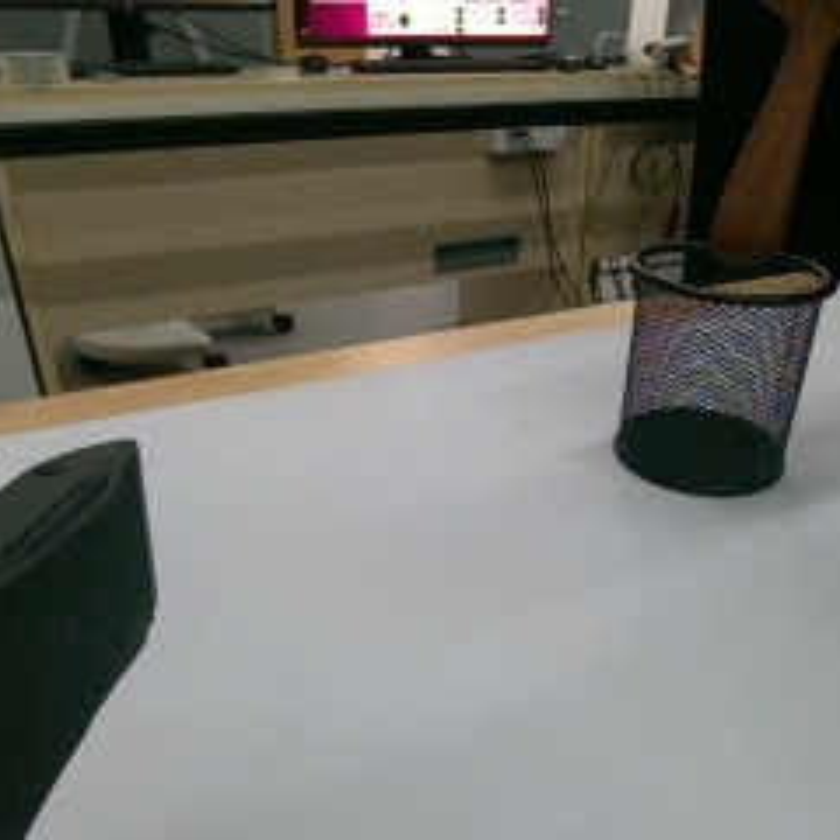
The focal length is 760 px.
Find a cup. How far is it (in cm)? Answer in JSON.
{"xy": [726, 316], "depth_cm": 31.4}
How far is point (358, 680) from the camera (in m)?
0.252
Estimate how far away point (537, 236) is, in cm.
167.6
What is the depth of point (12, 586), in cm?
6.3
